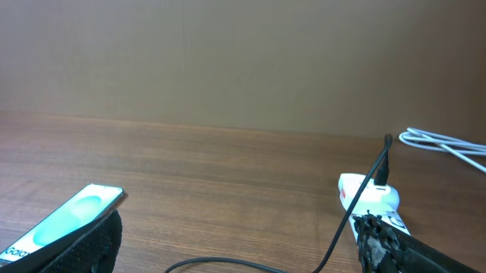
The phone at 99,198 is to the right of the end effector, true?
no
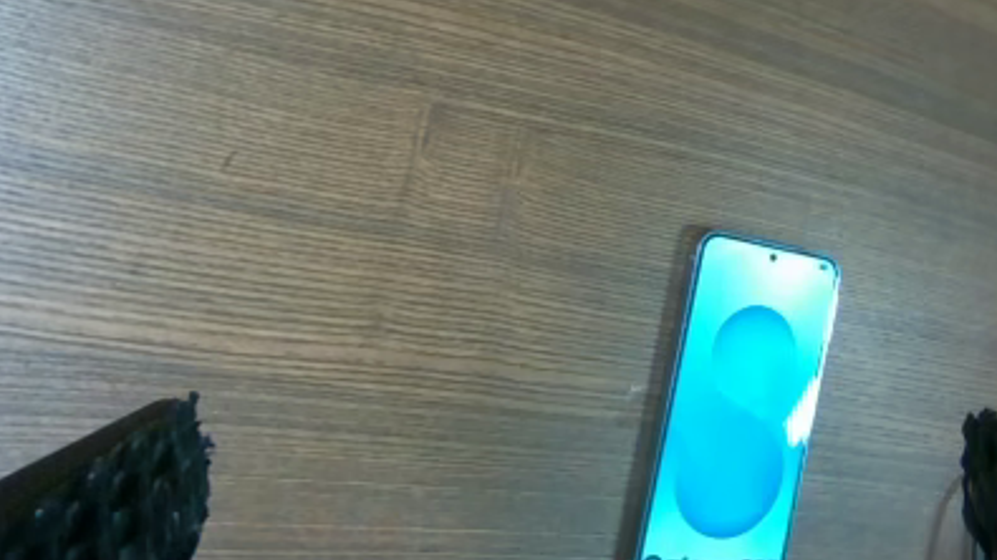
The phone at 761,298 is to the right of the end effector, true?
yes
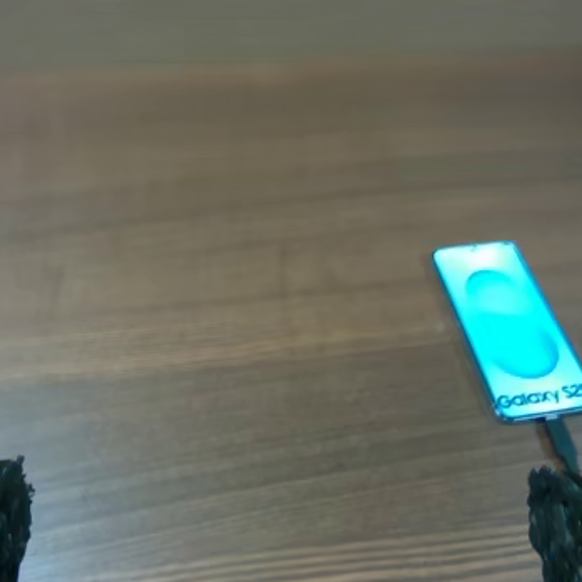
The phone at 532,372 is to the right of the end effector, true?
yes
